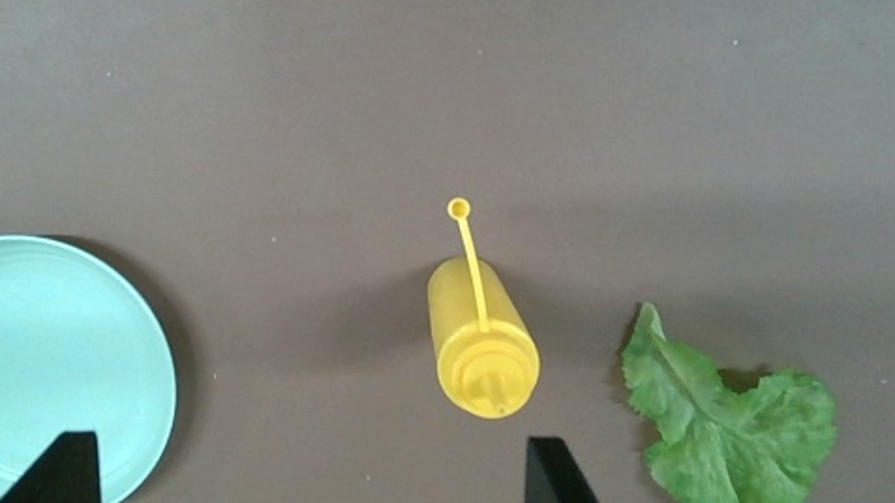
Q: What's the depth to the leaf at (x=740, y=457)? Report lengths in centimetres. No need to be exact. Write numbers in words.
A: Forty-seven centimetres
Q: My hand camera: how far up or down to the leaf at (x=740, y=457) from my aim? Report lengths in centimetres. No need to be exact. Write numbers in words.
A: Down fifteen centimetres
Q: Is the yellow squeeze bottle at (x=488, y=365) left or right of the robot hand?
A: Right
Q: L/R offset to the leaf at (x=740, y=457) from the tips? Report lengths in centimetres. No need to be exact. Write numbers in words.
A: Right twenty-six centimetres
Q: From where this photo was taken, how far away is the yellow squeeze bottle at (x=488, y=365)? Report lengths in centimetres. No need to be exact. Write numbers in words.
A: Thirty-three centimetres
